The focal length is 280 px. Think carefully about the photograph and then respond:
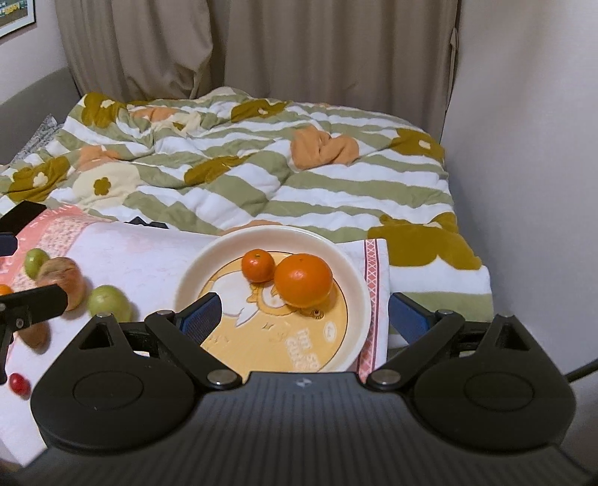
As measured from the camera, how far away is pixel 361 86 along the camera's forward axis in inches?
46.94

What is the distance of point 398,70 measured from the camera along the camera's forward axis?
1099mm

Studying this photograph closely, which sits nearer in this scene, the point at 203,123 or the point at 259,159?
the point at 259,159

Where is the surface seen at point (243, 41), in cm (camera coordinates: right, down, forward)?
(-27.5, -89.5, 106.6)

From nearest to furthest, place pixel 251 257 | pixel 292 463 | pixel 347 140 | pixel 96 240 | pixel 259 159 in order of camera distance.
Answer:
pixel 292 463
pixel 251 257
pixel 96 240
pixel 259 159
pixel 347 140

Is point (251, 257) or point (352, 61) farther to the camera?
point (352, 61)

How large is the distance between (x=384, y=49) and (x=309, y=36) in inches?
13.57

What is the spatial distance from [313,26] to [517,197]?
1.058 metres

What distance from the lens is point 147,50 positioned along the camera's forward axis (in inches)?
39.85

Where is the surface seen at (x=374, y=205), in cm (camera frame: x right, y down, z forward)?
(18.0, -6.8, 68.3)

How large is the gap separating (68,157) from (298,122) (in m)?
0.955

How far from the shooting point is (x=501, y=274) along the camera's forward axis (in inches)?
24.95

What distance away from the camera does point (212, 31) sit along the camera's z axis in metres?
1.015

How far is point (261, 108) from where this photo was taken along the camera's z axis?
1110 mm

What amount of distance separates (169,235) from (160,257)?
5.5 cm

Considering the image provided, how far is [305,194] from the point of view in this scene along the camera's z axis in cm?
73.7

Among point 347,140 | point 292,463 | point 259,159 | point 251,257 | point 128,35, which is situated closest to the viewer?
point 292,463

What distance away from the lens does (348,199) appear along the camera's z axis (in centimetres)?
71.1

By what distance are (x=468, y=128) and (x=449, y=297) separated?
76.3 cm

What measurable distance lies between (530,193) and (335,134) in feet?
2.224

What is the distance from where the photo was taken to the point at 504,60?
0.551 metres

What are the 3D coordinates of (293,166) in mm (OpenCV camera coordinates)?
(-26, -189, 792)

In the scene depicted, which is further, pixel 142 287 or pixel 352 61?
pixel 352 61
